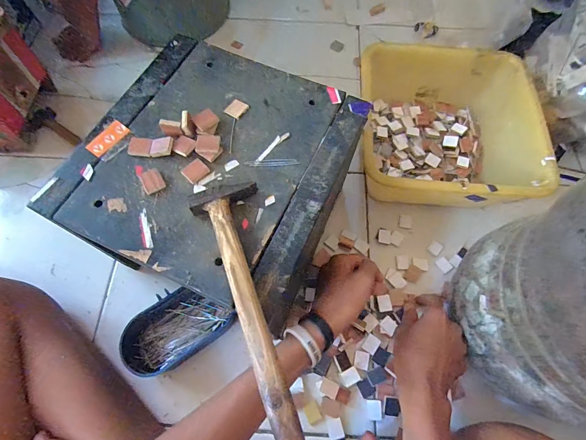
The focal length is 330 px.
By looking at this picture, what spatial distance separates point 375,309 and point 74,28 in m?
0.776

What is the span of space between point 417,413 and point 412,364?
5.0 centimetres

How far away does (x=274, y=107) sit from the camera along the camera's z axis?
382 mm

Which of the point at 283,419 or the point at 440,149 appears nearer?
the point at 283,419

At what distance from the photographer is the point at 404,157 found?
0.567 meters

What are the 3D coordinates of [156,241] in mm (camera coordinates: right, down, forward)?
(-131, 21, 312)

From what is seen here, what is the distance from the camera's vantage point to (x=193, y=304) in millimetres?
468

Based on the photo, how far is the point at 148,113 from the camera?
1.213 ft

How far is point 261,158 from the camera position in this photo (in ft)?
1.160

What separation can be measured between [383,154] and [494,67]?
0.784 feet

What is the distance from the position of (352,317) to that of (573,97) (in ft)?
1.688

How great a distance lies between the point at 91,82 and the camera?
710mm

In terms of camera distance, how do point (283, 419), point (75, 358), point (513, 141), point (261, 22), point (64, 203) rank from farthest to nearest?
point (261, 22) > point (513, 141) > point (75, 358) > point (64, 203) > point (283, 419)

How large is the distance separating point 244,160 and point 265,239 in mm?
94

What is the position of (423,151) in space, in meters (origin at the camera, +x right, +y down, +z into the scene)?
(0.227, -0.118, 0.568)

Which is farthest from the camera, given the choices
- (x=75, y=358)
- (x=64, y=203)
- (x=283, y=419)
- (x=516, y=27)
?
(x=516, y=27)

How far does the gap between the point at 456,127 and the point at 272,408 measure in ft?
1.820

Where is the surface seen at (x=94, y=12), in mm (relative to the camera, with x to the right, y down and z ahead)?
(-399, -417, 653)

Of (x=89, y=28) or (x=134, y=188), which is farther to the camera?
(x=89, y=28)

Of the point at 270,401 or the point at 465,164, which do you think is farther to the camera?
the point at 465,164

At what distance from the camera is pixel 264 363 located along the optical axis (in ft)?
0.840

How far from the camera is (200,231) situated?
31.9 cm

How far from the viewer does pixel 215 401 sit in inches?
11.97
